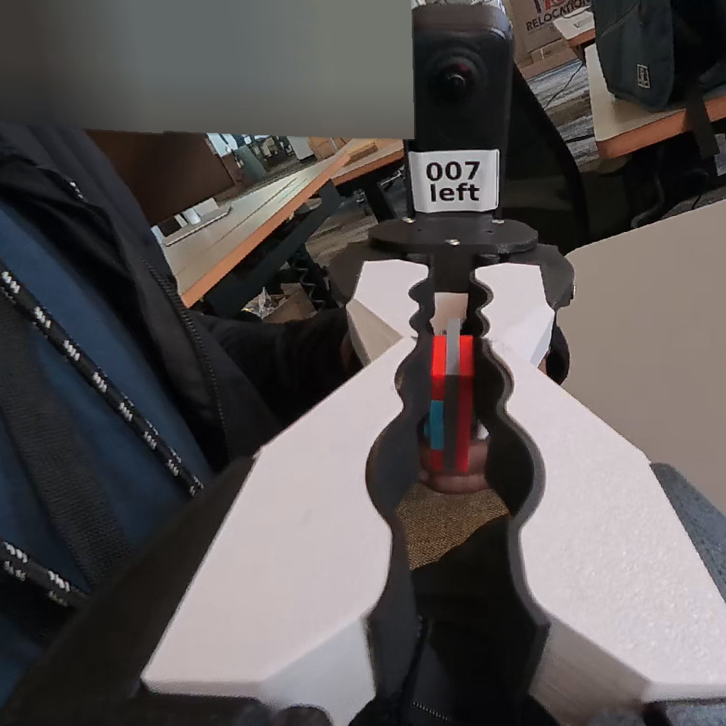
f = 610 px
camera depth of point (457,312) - 249 mm
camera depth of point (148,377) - 274 mm
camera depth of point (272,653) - 67 mm
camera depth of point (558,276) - 216 mm
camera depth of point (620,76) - 1055 mm
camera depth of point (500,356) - 119 mm
